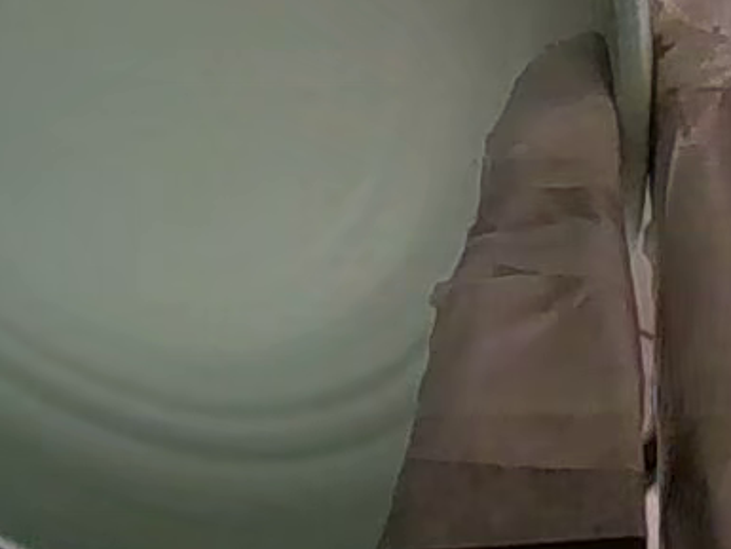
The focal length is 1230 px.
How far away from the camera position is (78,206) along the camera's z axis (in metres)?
0.211

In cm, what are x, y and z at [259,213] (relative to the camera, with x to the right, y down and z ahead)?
(-1.6, -1.0, 19.7)

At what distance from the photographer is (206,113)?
0.190m

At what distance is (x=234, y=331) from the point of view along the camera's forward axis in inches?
8.15

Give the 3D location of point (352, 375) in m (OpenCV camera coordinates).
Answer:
(-0.001, 0.015, 0.197)

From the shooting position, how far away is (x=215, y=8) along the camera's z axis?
0.580 ft

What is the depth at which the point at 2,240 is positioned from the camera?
0.217m

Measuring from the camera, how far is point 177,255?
0.207m

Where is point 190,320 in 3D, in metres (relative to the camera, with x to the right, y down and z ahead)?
(-0.028, 0.007, 0.210)

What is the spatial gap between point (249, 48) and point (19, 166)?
54 mm

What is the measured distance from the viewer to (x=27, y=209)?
21.4 centimetres

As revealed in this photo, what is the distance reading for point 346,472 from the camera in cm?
19.6

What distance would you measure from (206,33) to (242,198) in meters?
0.029

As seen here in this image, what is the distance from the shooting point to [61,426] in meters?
0.217
